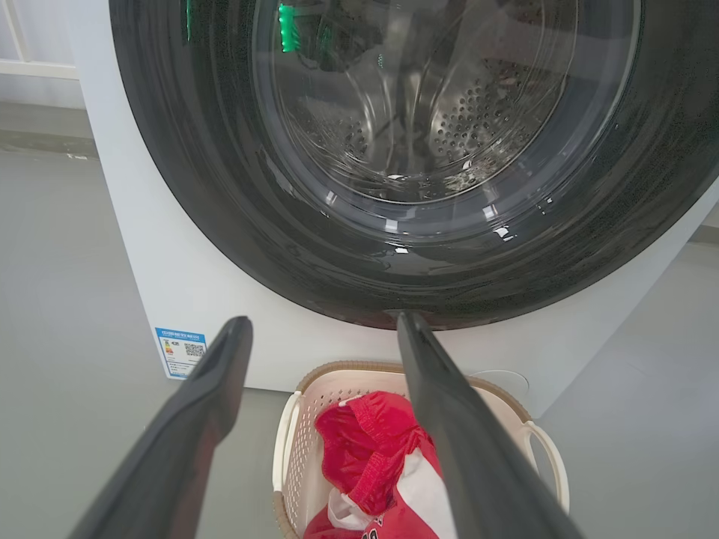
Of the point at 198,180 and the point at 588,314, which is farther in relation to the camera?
the point at 588,314

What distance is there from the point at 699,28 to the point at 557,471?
1.337 feet

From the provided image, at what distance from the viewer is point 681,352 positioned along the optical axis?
0.811 m

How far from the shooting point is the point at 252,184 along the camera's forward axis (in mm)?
334

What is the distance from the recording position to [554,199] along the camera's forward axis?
355 millimetres

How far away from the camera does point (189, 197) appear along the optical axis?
32.9cm

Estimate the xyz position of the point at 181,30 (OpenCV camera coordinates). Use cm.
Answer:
(-13.5, -18.2, 25.8)

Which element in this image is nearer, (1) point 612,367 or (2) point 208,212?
(2) point 208,212

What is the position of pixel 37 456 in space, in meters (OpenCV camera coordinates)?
(-0.427, 0.249, 0.445)

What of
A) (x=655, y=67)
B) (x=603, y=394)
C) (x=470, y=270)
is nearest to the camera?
(x=655, y=67)

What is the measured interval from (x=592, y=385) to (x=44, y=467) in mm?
878

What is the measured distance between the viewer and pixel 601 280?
1.349 feet

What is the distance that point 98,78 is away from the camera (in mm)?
298

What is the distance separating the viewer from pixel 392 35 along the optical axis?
308mm

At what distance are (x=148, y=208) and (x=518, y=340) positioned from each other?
0.459 m

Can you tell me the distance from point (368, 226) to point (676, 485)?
0.620 metres

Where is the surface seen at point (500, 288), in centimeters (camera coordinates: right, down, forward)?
(14.3, 1.9, 38.3)

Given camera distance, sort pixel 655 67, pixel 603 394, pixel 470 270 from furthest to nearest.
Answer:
pixel 603 394 > pixel 470 270 > pixel 655 67

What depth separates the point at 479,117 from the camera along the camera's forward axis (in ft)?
1.138

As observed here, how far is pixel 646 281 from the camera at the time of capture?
41.4 centimetres

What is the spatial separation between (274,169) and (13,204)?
89.7 centimetres

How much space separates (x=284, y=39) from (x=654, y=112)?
0.304 meters

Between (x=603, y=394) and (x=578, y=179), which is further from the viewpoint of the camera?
(x=603, y=394)
